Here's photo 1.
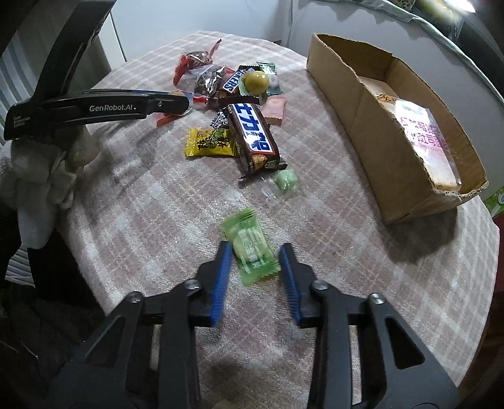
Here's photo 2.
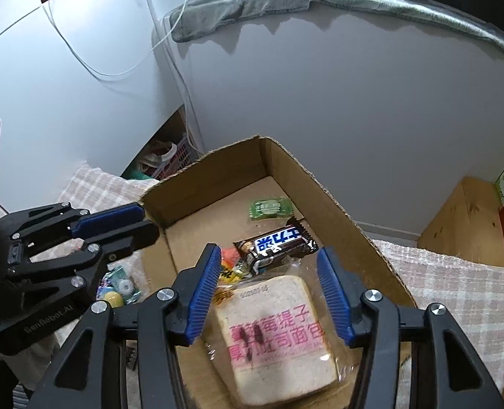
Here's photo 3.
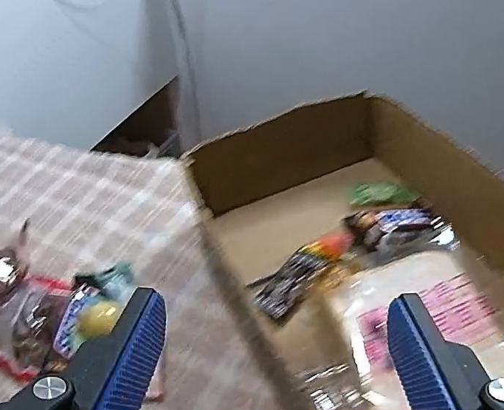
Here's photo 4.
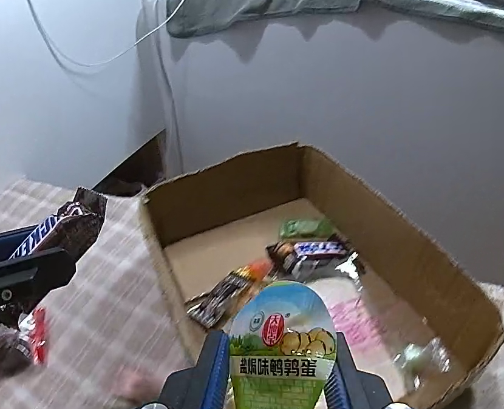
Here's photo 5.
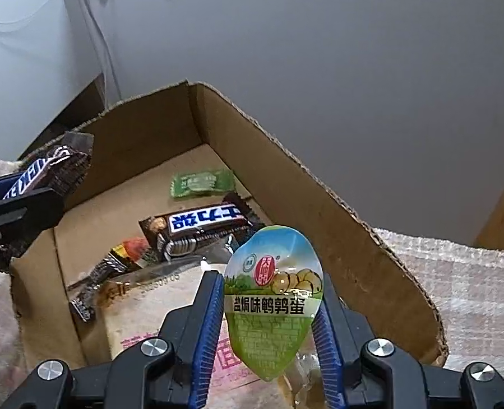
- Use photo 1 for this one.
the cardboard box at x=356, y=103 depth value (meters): 0.142
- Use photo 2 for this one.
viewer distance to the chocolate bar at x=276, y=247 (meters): 0.207
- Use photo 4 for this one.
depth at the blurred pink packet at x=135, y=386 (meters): 0.234
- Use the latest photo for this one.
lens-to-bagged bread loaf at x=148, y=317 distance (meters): 0.157
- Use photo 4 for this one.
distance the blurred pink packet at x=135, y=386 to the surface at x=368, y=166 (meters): 0.614
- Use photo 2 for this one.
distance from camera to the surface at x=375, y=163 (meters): 0.624
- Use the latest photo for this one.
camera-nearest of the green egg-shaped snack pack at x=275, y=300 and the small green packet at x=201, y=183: green egg-shaped snack pack
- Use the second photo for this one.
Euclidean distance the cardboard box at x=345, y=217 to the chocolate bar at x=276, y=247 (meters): 0.067
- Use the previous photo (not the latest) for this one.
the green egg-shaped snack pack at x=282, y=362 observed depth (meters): 0.097
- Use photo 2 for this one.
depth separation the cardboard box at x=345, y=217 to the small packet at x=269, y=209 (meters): 0.079
